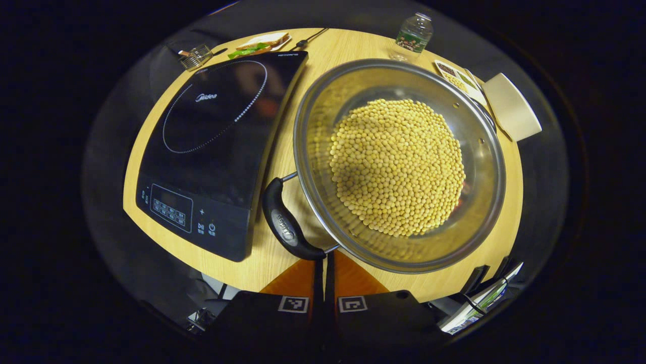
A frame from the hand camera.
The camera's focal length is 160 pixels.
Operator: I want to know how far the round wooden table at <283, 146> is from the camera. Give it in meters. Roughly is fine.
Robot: 0.19 m
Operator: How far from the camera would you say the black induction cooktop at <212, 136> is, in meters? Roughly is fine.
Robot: 0.16 m
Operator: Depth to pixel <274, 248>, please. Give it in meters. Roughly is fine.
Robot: 0.18 m
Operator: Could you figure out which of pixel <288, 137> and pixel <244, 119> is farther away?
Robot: pixel <288, 137>
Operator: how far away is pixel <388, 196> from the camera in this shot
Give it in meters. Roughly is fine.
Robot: 0.18 m
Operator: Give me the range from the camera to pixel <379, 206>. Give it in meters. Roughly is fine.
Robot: 0.18 m
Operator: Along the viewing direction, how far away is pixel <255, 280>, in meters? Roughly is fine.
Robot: 0.17 m
